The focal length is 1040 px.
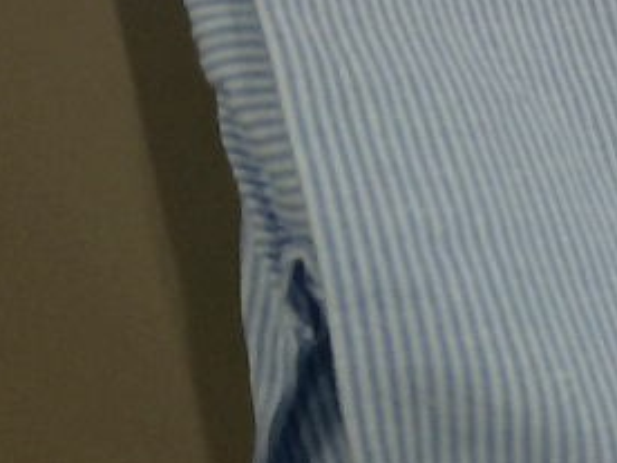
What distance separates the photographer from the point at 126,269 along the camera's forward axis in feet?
0.555

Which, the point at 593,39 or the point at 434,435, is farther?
the point at 593,39

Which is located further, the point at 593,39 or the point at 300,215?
the point at 593,39

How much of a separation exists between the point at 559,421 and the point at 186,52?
0.088 m

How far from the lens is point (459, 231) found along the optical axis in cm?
15.2

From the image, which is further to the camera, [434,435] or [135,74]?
[135,74]

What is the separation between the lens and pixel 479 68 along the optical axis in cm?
16.6

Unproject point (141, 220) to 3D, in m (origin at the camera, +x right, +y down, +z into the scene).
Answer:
(-0.027, -0.002, 0.171)

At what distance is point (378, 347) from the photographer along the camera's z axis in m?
0.146

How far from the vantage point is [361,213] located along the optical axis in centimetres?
15.1

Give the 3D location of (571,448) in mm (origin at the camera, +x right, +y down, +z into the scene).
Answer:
(37, 31, 144)

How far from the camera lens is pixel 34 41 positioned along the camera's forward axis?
0.178 m

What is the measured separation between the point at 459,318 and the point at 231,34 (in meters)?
0.057

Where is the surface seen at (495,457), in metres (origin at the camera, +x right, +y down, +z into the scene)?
(0.026, 0.032, 0.145)

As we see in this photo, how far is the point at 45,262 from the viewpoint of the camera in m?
0.168

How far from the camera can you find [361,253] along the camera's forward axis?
149 millimetres

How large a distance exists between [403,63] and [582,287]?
4.5 cm

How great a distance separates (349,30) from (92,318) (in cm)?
6.1

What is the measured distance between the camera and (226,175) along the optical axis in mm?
175

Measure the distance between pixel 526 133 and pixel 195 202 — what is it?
0.181ft
